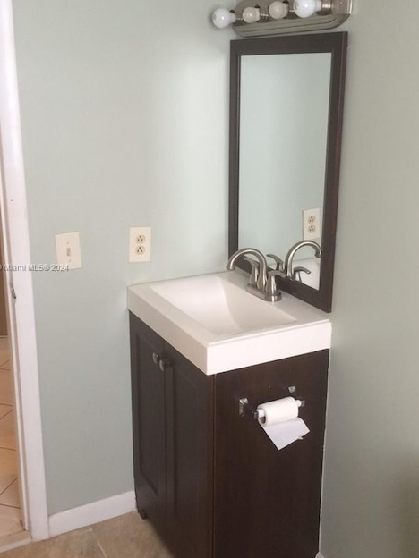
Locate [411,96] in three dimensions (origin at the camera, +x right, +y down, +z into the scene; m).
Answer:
(0.49, -0.44, 1.51)

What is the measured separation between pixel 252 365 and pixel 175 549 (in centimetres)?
82

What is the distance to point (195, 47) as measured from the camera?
7.13 feet

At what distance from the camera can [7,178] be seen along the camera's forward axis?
2.01 m

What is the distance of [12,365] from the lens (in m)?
2.25

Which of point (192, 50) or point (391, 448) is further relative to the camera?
point (192, 50)

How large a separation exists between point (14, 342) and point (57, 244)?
0.37 meters

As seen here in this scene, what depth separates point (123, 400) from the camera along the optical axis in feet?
7.92

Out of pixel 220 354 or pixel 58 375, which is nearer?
pixel 220 354

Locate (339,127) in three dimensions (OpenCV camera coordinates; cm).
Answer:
(36, -42, 175)

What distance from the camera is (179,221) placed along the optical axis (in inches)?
91.0

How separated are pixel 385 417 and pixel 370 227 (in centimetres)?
52

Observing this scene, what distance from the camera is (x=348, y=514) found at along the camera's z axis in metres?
1.97

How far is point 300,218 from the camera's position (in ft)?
6.61

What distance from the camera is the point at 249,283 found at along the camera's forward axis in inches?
87.7

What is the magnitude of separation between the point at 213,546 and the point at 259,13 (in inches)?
64.1

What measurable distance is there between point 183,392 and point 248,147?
2.92 ft

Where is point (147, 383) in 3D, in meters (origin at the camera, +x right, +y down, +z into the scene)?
(-0.22, 0.36, 2.25)

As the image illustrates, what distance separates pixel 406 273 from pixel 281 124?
2.40 feet

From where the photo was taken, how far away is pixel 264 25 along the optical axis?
6.49 ft
